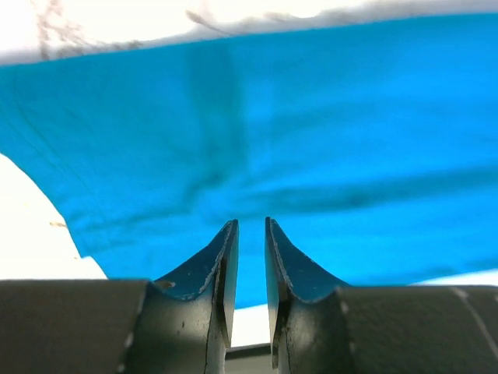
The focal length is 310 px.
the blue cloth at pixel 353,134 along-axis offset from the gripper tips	3.9 centimetres
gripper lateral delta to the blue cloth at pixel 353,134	Right: 5.3 centimetres
